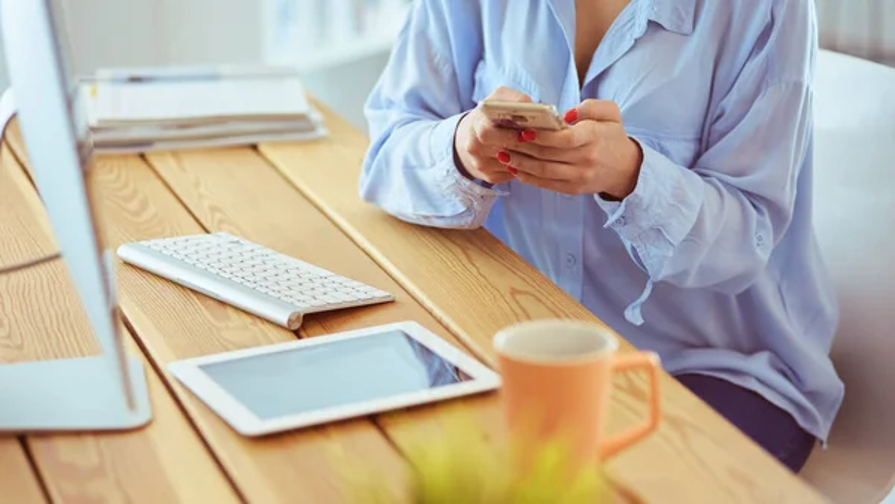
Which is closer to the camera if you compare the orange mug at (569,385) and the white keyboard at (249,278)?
the orange mug
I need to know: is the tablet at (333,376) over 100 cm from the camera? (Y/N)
Y
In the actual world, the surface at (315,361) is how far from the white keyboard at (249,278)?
19.6 cm
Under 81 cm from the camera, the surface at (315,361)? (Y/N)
N
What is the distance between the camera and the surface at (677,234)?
177.7 cm
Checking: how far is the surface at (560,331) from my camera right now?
132.9 cm
